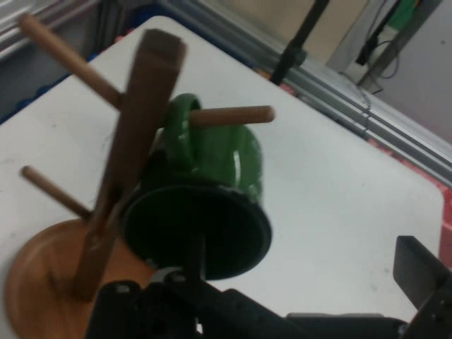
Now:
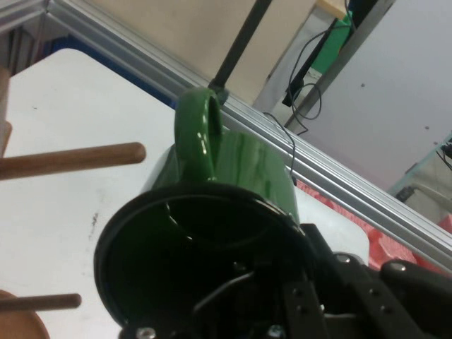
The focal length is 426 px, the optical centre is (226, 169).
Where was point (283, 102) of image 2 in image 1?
[357, 60]
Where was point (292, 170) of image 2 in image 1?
[366, 130]
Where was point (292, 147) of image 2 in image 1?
[366, 107]
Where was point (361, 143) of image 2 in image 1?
[439, 102]
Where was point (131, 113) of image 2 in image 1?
[216, 75]
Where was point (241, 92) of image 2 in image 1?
[317, 53]
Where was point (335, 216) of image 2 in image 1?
[411, 173]
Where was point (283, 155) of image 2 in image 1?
[357, 113]
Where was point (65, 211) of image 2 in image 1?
hidden
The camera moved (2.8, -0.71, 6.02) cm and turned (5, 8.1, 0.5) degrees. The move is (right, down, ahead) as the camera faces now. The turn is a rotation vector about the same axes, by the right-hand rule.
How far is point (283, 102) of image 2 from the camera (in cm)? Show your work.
Match in image 1: (357, 60)
Lens distortion: small
Without the rotation = (357, 60) rotated by (-5, -8.1, -0.5) degrees = (291, 101)
Parallax in x = 291 - 283 = 8 px, too small to triangulate
Depth ≈ 133.5 cm
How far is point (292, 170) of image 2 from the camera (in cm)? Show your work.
Match in image 1: (366, 130)
Lens distortion: small
Without the rotation = (366, 130) rotated by (-5, -8.1, -0.5) degrees = (301, 167)
Parallax in x = 301 - 292 = 9 px, too small to triangulate
Depth ≈ 89.8 cm
